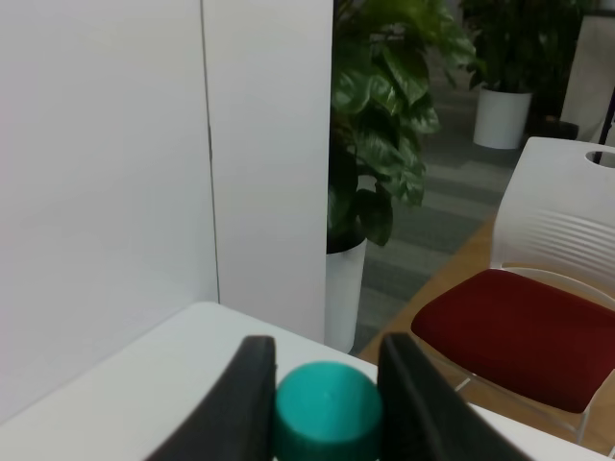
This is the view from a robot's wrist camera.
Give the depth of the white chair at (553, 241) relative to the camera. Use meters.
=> 1.440 m
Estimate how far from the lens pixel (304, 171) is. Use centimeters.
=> 103.3 cm
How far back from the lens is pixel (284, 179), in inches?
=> 38.5 in
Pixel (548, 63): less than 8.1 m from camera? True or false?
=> true
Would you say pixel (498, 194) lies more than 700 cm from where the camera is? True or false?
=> false
